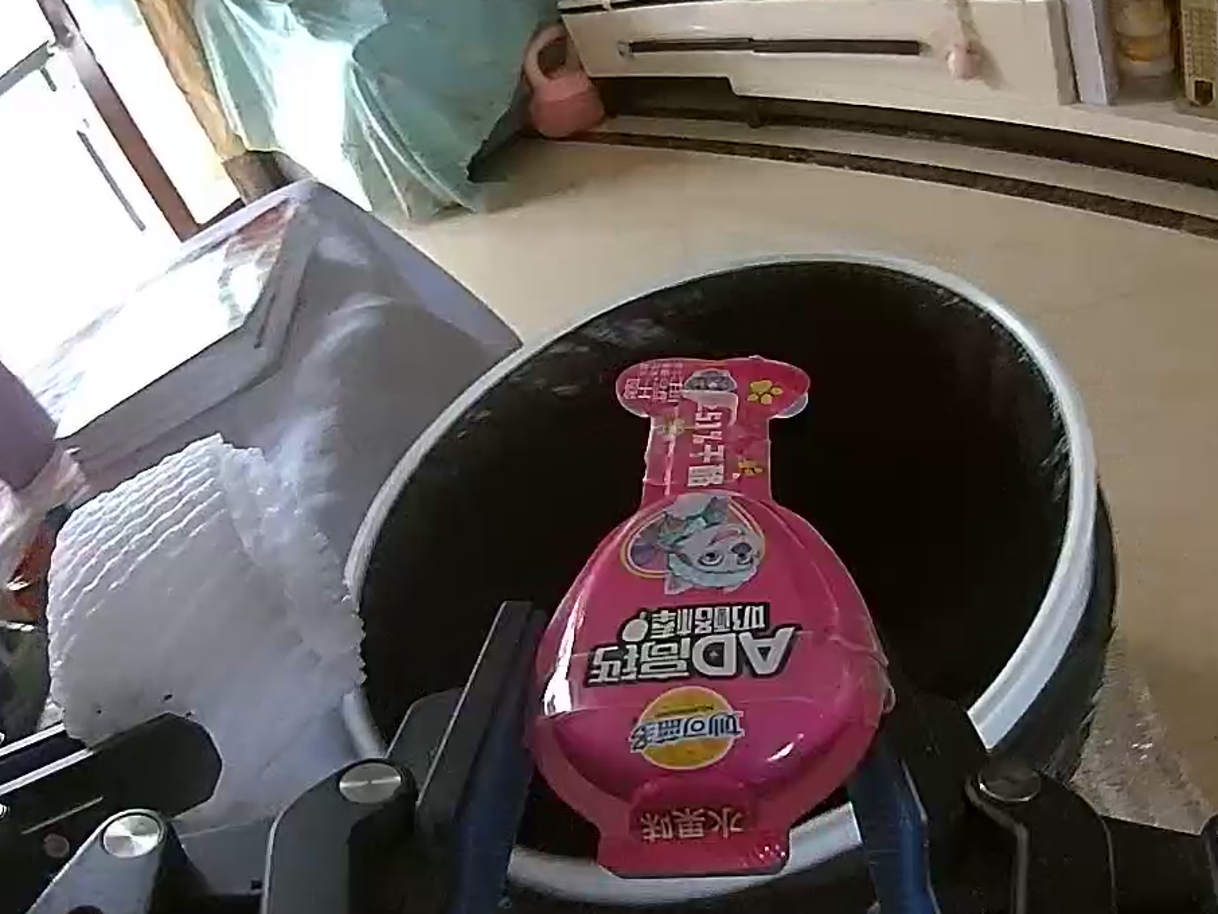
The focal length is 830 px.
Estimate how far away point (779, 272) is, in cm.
24.3
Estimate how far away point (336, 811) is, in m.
0.071
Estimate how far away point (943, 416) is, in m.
0.229
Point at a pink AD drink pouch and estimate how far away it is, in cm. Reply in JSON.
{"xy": [711, 668], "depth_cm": 9.1}
